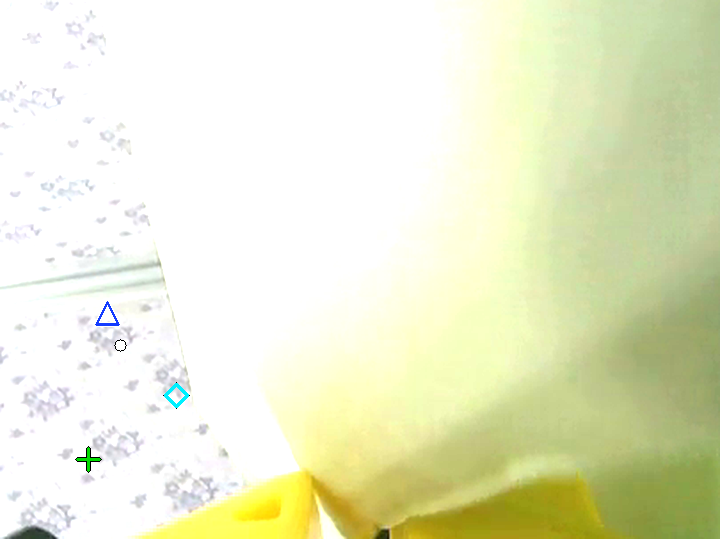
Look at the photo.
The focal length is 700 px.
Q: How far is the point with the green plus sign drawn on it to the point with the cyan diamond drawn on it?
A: 10.1 cm
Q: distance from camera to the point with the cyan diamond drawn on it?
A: 70.5 cm
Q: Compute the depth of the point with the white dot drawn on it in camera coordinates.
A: 72.6 cm
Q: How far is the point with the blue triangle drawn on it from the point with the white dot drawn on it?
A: 4.2 cm
